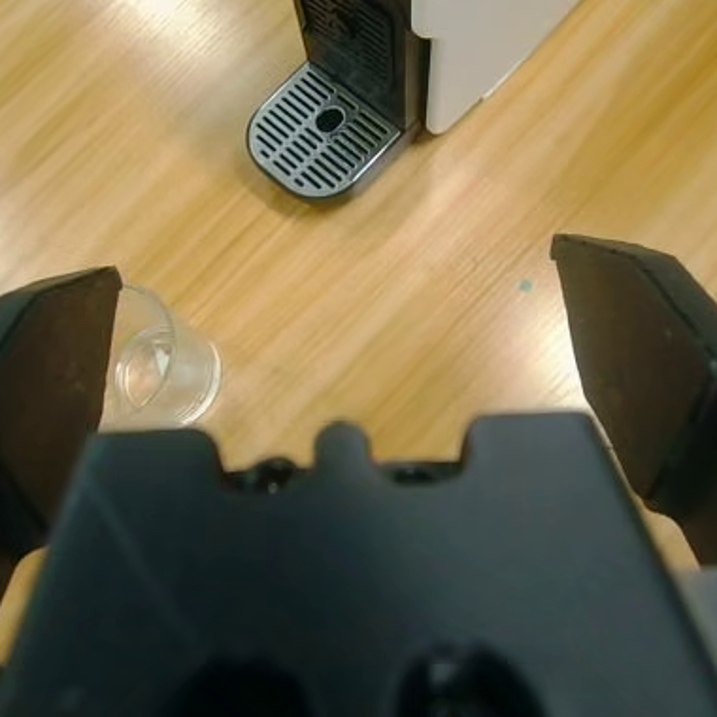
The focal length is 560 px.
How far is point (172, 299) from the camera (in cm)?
36.2
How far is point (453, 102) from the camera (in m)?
0.343
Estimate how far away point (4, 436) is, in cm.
7.9
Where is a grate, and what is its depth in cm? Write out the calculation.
Location: (316, 138)
Endpoints: (283, 183), (351, 95)
Apparent size = √((351 - 283)² + (183 - 95)²) = 111 px
True size ≈ 7.3 cm
Distance = focal length × true size / apparent size = 560 × 7.3 / 111 = 36.8 cm
